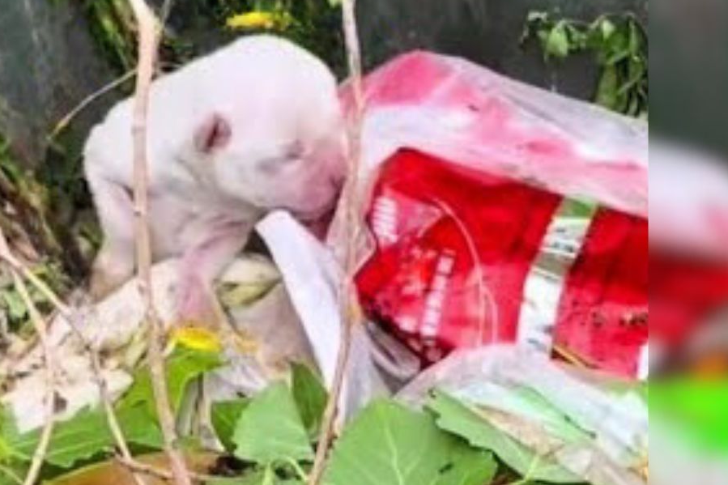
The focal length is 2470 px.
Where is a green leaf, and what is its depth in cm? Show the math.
Position in the image: (128, 412)
Edge pixels: (21, 461), (219, 360)
Apparent span = sqrt((219 - 21)^2 + (461 - 360)^2) = 222 px
True span: about 10.9 cm
Depth = focal length * true span / apparent span = 2470 * 10.9 / 222 = 121.3 cm
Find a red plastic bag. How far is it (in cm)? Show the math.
Position in the image: (501, 214)
Edge pixels: (364, 80), (644, 367)
Apparent span = sqrt((644 - 364)^2 + (367 - 80)^2) = 401 px
True span: about 20.5 cm
Depth = focal length * true span / apparent span = 2470 * 20.5 / 401 = 126.3 cm
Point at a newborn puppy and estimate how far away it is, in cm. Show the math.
Position in the image: (218, 163)
Edge pixels: (94, 278), (324, 66)
Apparent span = sqrt((324 - 94)^2 + (278 - 66)^2) = 313 px
True span: about 16.7 cm
Depth = focal length * true span / apparent span = 2470 * 16.7 / 313 = 131.8 cm
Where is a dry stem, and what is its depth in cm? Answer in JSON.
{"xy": [18, 269], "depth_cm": 115.8}
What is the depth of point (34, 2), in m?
1.327
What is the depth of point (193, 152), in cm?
132.6
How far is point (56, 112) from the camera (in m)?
1.368
